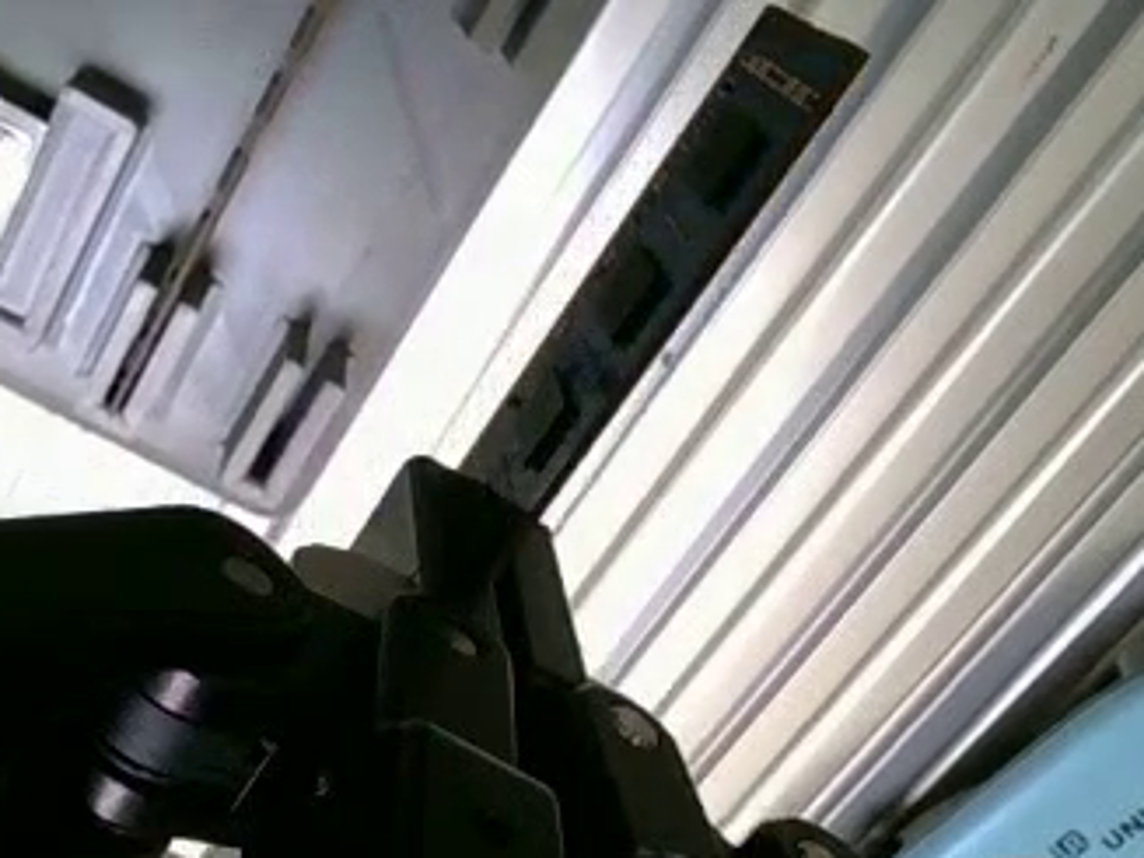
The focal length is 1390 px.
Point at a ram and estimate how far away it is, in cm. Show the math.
Position in the image: (680, 229)
Opposite edges: (503, 491), (817, 32)
Span in pixels = sqrt((817 - 503)**2 + (491 - 32)**2) = 556 px
Actual span ~ 5.6 cm
Depth = focal length * actual span / span in pixels = 1390 * 5.6 / 556 = 14.0 cm
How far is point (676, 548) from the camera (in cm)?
35.7
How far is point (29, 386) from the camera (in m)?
0.327
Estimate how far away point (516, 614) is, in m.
0.132
